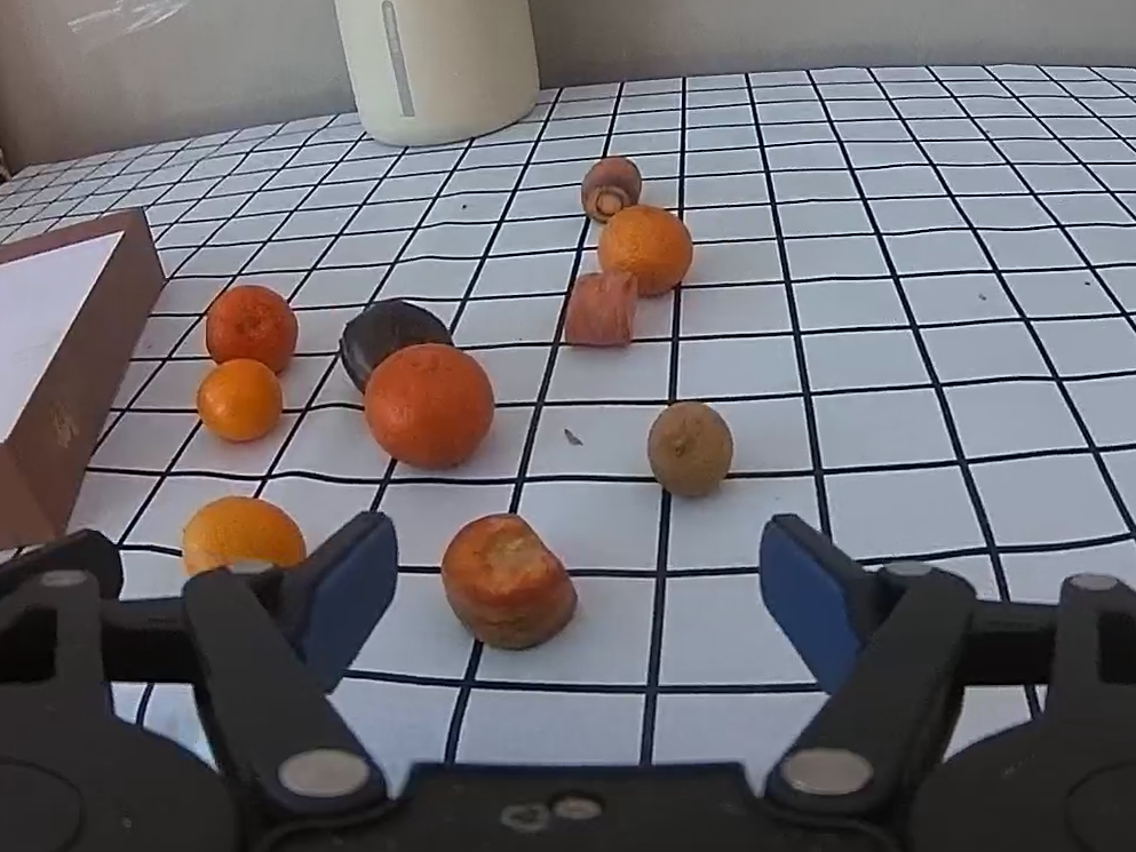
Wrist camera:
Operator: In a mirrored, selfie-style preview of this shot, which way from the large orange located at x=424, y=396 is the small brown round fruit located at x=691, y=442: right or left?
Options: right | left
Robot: left
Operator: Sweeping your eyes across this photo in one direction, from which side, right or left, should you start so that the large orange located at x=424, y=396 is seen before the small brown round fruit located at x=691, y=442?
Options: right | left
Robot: left
